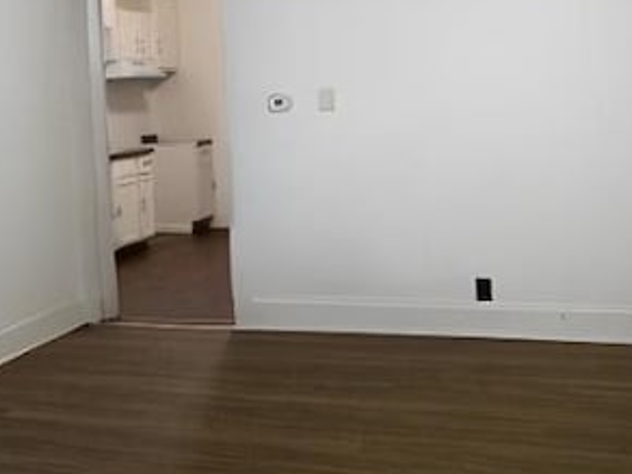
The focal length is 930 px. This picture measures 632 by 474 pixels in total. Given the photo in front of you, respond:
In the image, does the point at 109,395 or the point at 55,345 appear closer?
the point at 109,395

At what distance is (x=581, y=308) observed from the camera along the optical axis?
15.2 ft

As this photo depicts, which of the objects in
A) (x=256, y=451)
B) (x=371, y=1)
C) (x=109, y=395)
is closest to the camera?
(x=256, y=451)

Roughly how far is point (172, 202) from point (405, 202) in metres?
4.09

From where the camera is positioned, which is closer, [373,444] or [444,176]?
[373,444]

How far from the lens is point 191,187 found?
8413mm

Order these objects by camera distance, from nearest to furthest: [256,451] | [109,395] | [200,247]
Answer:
[256,451] < [109,395] < [200,247]

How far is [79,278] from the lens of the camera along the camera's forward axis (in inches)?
203

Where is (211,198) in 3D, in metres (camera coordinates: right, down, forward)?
(-1.01, -0.37, 8.80)

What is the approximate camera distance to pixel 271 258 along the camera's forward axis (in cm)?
497

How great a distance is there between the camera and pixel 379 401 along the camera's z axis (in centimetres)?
382

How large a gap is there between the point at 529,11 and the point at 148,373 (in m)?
2.47

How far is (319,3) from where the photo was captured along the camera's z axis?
471cm

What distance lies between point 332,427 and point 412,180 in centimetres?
162

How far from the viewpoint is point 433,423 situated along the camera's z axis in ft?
11.7

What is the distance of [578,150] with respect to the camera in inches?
178

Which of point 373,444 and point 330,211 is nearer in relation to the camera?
point 373,444

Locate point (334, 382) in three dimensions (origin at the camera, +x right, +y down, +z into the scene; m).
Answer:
(0.07, 0.63, 4.09)

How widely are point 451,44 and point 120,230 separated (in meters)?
3.57

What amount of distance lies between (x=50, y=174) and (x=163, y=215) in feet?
11.9

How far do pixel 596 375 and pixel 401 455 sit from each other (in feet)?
4.07

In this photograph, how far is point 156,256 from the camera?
742 centimetres

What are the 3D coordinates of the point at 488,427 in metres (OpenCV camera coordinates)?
(0.62, 0.70, 3.53)
